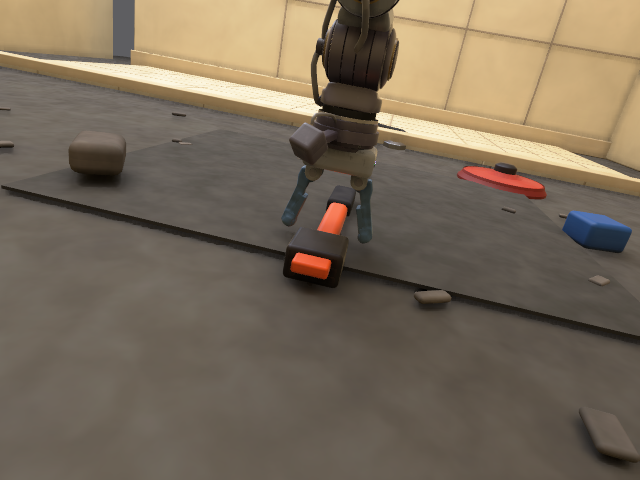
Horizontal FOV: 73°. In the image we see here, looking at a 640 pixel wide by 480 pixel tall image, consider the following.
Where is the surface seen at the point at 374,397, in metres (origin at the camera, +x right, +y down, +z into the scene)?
(0.036, 0.103, 0.280)

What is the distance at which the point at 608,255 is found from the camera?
66.8 cm

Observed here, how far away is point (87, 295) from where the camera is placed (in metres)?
0.330

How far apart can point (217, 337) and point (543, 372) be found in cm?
25.5

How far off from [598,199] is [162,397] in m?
1.205

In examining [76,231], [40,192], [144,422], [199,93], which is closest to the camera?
[144,422]

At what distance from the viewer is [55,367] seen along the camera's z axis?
25.6cm

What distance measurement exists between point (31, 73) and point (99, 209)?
135.8 cm

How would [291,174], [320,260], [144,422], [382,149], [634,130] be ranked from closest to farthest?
[144,422]
[320,260]
[291,174]
[382,149]
[634,130]

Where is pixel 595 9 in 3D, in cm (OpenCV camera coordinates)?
(135.2, -113.1, 211.0)

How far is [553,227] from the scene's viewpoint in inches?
28.99

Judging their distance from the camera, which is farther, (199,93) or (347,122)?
(199,93)

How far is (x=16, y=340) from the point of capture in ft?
0.891

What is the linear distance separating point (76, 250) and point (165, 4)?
100.88 inches

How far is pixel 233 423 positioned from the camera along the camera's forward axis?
0.791ft

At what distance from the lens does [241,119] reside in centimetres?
132.9

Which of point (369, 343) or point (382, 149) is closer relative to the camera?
point (369, 343)

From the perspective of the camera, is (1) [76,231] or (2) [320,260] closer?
(2) [320,260]

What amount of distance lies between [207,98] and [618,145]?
2.053m

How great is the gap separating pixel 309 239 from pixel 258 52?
7.643 ft

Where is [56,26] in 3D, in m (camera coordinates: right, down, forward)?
(-1.439, -1.166, 2.348)

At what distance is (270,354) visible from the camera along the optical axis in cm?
30.3

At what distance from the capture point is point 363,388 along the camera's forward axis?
0.940 ft
